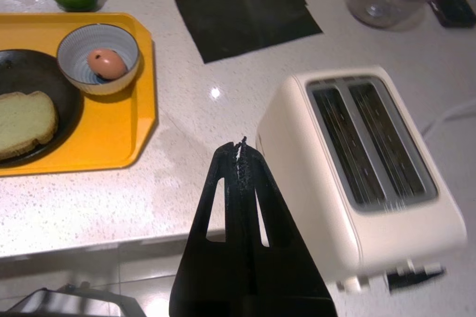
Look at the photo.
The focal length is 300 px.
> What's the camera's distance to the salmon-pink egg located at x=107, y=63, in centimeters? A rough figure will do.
Roughly 44 centimeters.
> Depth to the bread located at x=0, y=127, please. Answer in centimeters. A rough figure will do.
Around 41 centimeters.
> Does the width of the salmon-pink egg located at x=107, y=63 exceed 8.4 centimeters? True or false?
False
